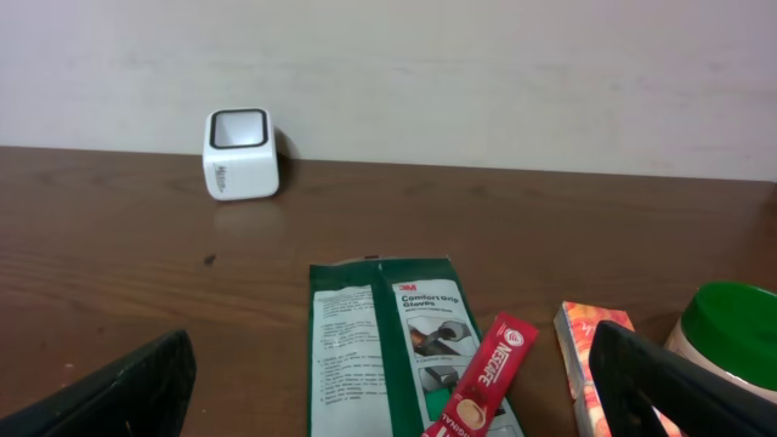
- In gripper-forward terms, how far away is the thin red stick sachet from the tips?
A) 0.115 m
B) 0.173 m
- A
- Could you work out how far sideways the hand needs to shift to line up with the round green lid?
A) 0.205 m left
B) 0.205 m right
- B
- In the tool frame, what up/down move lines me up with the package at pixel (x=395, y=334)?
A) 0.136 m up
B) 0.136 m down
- B
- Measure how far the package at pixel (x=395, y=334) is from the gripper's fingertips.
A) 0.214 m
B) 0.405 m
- A
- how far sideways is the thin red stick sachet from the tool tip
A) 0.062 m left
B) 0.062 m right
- B
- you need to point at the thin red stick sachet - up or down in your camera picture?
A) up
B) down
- B
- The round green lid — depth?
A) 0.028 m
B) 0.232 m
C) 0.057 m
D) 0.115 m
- B
